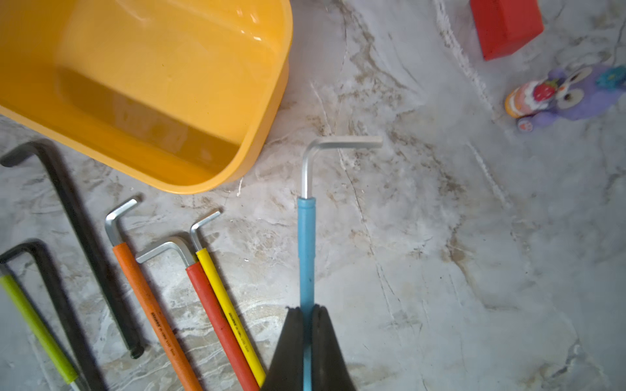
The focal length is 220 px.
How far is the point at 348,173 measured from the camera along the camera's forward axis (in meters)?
0.21

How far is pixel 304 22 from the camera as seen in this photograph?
21.4 centimetres

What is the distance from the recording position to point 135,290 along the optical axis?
21.0 centimetres

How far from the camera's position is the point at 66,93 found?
0.22 meters

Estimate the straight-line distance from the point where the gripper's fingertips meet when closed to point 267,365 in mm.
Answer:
162

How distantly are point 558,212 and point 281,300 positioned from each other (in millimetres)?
269

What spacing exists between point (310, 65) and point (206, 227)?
0.590 ft

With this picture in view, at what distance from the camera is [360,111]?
21.1cm

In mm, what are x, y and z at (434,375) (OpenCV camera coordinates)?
(118, 159, 206)

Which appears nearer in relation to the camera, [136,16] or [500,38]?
[500,38]

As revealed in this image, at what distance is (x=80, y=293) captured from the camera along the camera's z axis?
22.3 cm

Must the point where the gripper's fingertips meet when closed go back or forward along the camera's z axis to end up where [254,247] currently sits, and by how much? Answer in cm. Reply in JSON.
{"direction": "forward", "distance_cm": 12.0}

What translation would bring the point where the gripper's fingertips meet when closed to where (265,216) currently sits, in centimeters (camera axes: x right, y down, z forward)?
(-4.3, -3.0, 11.9)

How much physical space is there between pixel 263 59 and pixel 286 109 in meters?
0.05

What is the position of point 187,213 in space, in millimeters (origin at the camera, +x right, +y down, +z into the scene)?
(-120, 18, 219)

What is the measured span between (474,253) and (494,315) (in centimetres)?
5.7

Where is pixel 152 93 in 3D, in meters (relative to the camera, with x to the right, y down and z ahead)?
(-0.154, -0.093, 0.217)

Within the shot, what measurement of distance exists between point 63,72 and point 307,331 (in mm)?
320

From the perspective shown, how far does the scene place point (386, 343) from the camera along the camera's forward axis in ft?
0.68

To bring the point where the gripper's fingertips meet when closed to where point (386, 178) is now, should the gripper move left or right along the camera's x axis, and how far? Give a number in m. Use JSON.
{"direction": "right", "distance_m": 0.074}

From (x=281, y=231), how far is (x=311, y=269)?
0.13m

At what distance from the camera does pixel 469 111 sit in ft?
0.68

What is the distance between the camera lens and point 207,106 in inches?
8.42

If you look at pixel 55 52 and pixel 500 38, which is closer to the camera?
pixel 500 38
